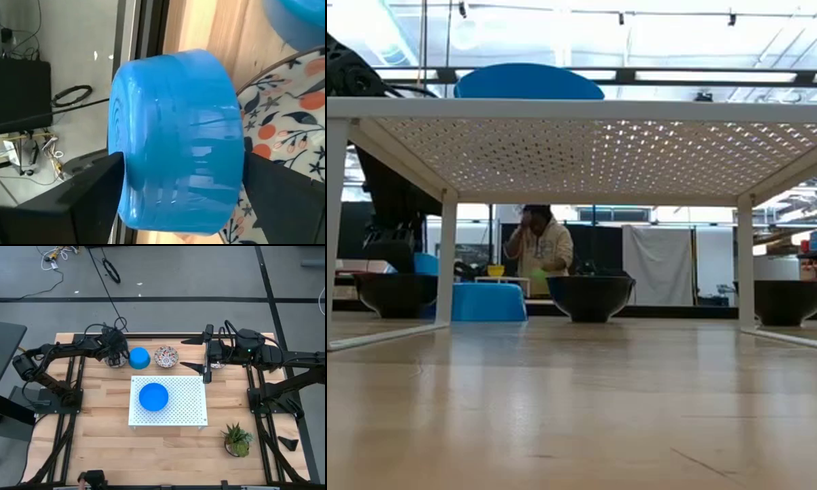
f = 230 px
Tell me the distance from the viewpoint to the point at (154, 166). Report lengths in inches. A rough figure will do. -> 4
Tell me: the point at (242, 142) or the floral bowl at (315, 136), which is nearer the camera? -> point at (242, 142)
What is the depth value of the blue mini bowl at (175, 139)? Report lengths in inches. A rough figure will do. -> 4
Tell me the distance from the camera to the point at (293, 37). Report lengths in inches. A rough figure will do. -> 5
